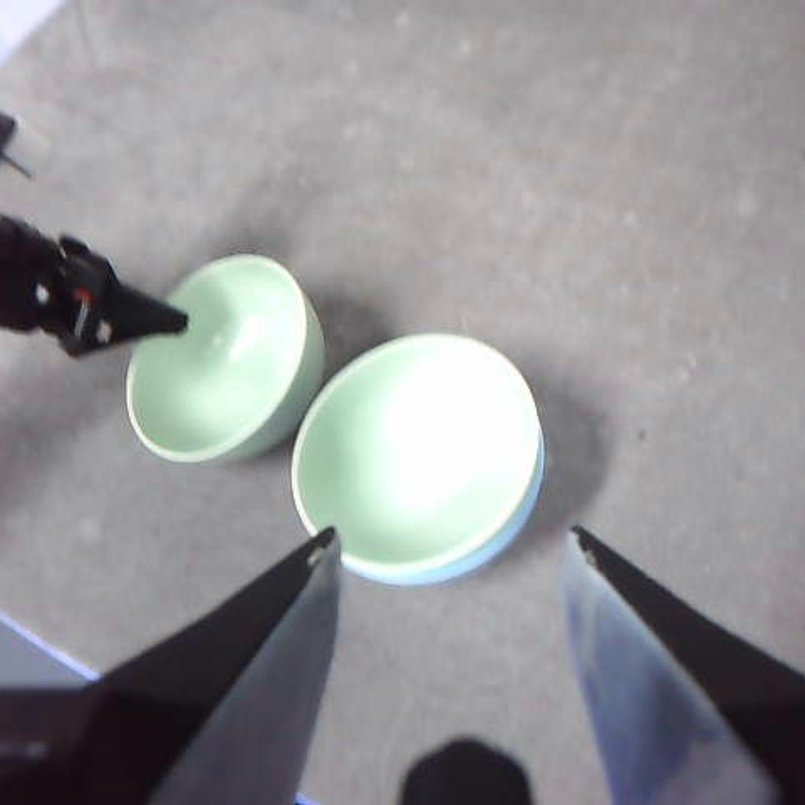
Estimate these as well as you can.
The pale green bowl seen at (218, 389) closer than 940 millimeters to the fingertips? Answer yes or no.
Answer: Yes.
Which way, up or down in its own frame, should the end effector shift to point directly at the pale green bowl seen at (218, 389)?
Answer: Down.
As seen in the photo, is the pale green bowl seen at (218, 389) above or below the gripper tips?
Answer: Above.
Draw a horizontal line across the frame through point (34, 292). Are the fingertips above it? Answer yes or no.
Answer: No.
